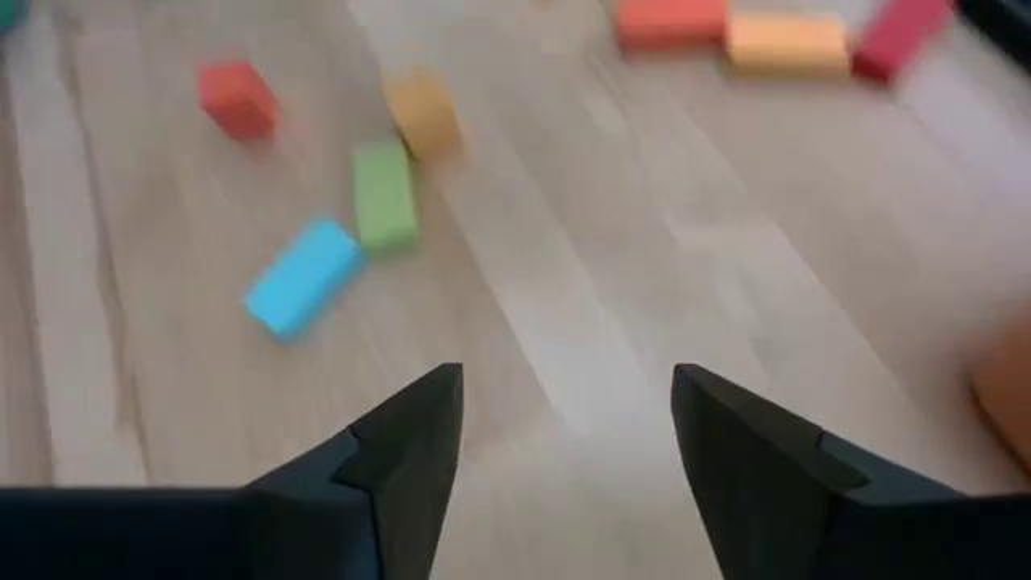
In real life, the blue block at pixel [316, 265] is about 59 mm long.
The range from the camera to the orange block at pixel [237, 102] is 295 mm.
